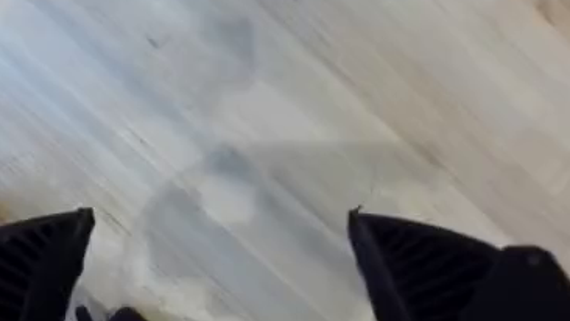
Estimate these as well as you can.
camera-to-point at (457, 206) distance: 46.3 centimeters
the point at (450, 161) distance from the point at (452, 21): 10.6 centimeters
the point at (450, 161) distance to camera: 46.0 centimeters
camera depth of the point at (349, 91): 44.8 centimeters
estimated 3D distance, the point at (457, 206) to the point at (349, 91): 12.3 centimeters
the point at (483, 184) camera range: 46.4 centimeters
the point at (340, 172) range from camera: 45.2 centimeters
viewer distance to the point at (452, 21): 45.2 centimeters
